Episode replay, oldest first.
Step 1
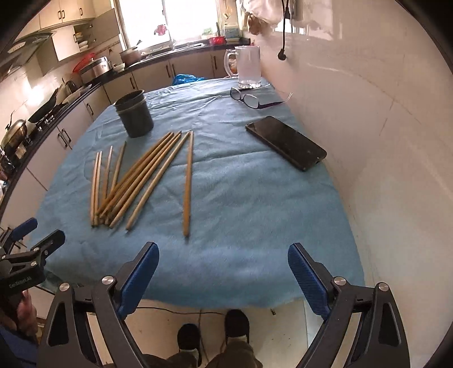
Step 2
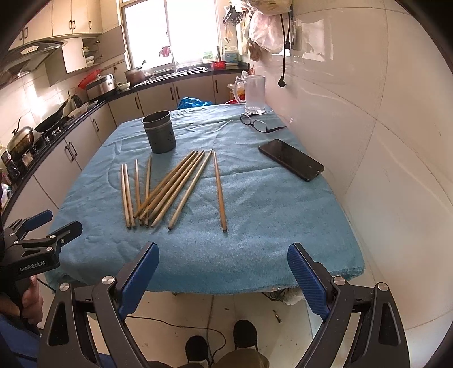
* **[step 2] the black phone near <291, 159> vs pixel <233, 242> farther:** the black phone near <291, 159>
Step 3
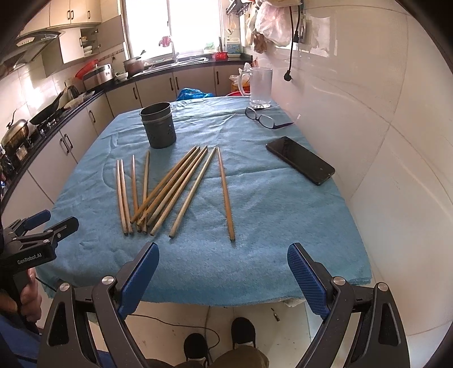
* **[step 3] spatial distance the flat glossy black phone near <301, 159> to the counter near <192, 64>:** 1.409 metres
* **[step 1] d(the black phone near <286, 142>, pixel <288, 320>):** 0.837 metres
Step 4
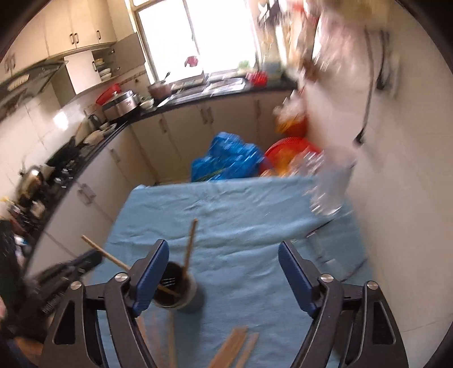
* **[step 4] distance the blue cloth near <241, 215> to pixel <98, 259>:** 0.331 metres
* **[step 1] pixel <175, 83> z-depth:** 0.906 metres
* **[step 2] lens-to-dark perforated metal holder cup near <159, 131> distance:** 0.405 metres
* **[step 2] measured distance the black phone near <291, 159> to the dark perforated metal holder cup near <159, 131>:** 0.338 metres
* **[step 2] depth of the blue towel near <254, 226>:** 0.276 metres
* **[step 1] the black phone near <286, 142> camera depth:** 0.297 metres
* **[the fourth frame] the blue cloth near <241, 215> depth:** 0.426 metres
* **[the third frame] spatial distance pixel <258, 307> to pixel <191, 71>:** 1.794 metres
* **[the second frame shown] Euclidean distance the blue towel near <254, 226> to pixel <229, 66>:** 1.874 metres
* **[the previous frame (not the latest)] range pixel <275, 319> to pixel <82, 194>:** 0.963 metres
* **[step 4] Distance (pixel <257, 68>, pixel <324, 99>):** 0.989 metres
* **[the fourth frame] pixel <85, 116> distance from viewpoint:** 1.223 metres
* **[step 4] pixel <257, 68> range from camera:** 1.296 metres
